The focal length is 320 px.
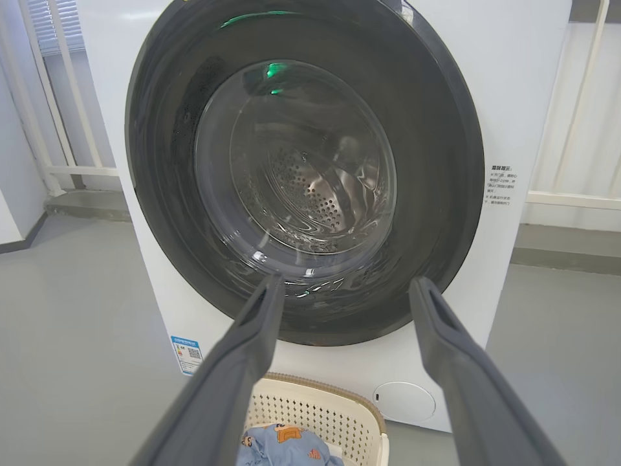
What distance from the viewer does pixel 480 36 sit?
0.968 ft

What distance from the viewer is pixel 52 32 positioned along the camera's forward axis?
1.249m

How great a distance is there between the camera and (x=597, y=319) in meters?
0.796

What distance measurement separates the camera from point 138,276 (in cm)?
109.3

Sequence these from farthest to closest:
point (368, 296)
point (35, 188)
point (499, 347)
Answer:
point (35, 188)
point (499, 347)
point (368, 296)

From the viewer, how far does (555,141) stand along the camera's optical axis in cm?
100.5

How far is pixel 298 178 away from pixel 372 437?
15.46 inches

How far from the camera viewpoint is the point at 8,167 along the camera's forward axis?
1.254 meters

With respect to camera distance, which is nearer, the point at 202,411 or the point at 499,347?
the point at 202,411

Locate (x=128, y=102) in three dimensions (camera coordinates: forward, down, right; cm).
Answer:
(42.4, -16.7, -23.3)

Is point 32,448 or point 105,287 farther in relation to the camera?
point 105,287

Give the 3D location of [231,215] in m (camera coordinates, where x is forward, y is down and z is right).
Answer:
(0.504, -0.028, -0.120)

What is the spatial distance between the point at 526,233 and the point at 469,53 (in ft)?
3.454

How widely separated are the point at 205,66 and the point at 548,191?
3.917 feet

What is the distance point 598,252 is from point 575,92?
20.92 inches

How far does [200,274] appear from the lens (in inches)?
20.00

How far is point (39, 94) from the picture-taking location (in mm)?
1374

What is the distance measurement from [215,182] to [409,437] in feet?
1.765

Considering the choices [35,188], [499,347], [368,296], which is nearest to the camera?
[368,296]

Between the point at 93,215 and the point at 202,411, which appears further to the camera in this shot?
the point at 93,215

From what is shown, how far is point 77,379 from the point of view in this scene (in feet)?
2.325

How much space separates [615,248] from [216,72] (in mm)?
1341

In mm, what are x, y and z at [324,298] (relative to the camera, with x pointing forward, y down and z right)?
(457, 92, 20)
